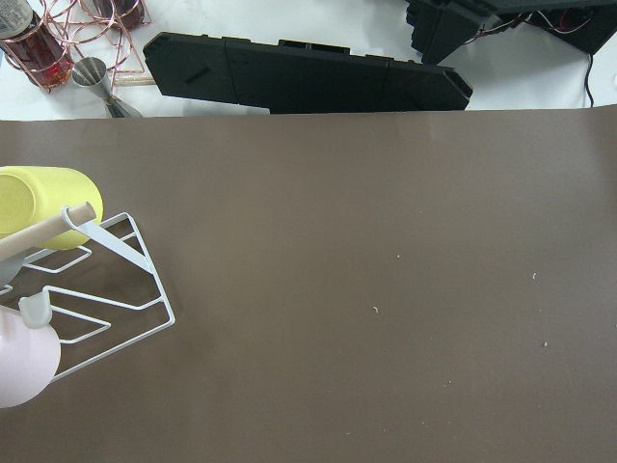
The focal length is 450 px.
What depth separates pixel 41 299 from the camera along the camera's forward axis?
31.0cm

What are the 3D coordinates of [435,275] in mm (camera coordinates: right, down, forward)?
(136, 44, 482)

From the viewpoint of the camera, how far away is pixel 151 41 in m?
0.519

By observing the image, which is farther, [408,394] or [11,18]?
[11,18]

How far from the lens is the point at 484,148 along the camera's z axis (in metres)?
0.525

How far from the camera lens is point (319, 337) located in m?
0.461

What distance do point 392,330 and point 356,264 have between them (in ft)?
0.256

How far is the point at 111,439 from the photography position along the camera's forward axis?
1.411 ft

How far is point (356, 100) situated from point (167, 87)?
250 millimetres

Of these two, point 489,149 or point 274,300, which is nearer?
point 274,300

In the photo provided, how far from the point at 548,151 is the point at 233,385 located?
440 mm

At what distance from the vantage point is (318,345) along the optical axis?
1.506ft

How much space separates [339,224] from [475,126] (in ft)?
0.671

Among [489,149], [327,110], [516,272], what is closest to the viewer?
[516,272]

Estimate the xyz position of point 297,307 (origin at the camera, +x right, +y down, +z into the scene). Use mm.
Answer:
(-12, 76, 469)

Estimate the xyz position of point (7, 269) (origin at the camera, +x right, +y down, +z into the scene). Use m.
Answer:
(-0.255, 0.030, 0.377)

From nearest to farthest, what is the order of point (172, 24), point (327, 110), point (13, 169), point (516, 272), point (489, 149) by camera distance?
point (13, 169) < point (516, 272) < point (489, 149) < point (327, 110) < point (172, 24)

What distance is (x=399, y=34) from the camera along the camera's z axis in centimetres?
68.7

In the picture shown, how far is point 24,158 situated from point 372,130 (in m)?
0.401

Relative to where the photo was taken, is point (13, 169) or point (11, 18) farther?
point (11, 18)

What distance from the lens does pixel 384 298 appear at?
47.4cm

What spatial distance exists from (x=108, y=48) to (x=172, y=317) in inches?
17.62

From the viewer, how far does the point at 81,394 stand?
44.1cm
